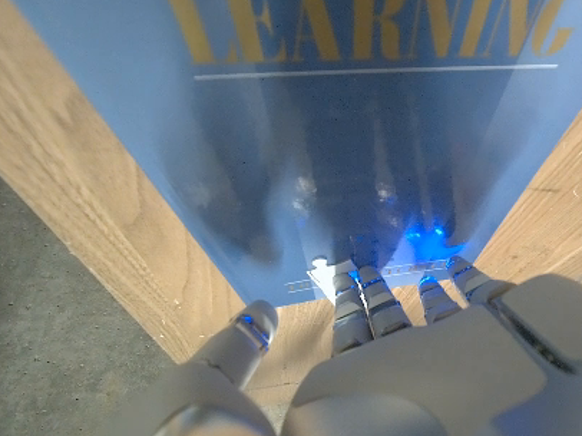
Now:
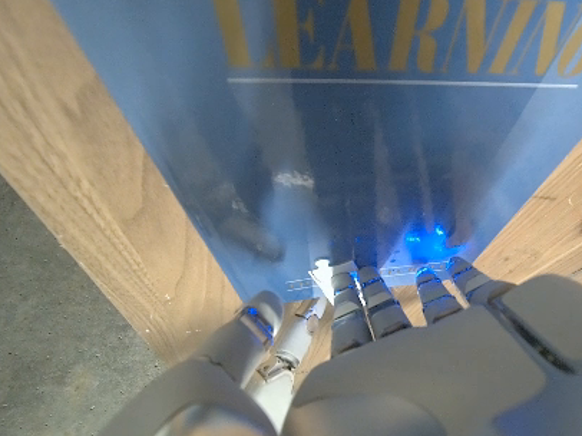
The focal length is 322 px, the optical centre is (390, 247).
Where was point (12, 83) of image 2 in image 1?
[6, 96]
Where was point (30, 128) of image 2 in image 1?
[28, 138]
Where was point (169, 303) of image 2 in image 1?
[179, 307]
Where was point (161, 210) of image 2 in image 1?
[158, 214]
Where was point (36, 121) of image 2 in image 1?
[33, 131]
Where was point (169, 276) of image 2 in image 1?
[175, 280]
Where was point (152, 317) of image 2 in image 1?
[164, 322]
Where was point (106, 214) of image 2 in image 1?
[108, 220]
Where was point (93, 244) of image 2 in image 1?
[100, 250]
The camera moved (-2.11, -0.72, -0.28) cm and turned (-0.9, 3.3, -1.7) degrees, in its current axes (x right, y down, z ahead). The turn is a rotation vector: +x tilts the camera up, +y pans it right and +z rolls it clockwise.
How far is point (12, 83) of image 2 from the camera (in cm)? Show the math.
Match in image 1: (6, 96)
Lens distortion: small, but non-square pixels can throw off triangulation
Estimated depth: about 15.4 cm
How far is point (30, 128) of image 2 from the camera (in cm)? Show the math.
Match in image 1: (28, 138)
Lens distortion: small, but non-square pixels can throw off triangulation
Estimated depth: about 17.4 cm
